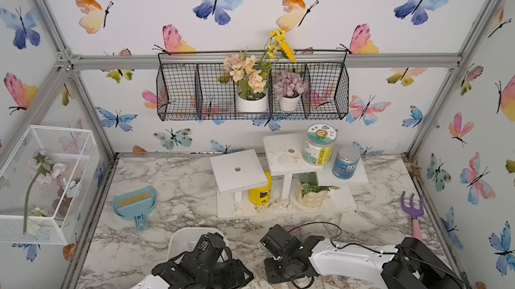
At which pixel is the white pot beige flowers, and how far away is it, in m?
(248, 100), 0.920 m
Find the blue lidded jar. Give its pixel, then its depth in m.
(347, 157), 0.894 m
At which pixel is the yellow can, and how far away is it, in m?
(260, 196), 1.019 m
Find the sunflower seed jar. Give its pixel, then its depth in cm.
(318, 151), 84.5 cm
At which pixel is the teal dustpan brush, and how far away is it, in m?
(135, 204), 1.068 m
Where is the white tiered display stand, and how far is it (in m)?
(281, 183), 1.030 m
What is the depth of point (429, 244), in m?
0.992
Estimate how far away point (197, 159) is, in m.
1.232
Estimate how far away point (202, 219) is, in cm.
105.2
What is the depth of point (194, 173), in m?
1.183
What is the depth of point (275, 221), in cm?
105.2
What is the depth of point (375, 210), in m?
1.076
